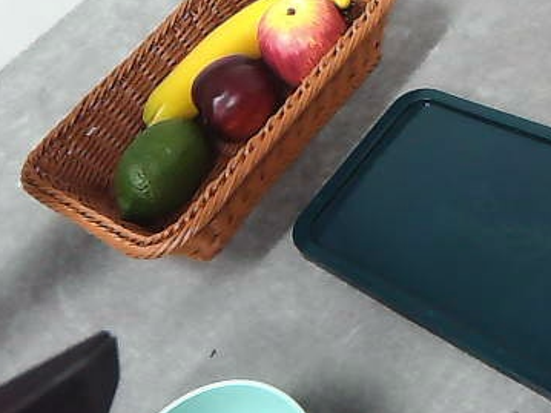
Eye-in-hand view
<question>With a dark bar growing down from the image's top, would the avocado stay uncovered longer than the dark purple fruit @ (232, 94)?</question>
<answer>yes</answer>
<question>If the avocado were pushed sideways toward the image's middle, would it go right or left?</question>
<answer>right</answer>
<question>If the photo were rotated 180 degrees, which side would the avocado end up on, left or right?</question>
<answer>right</answer>
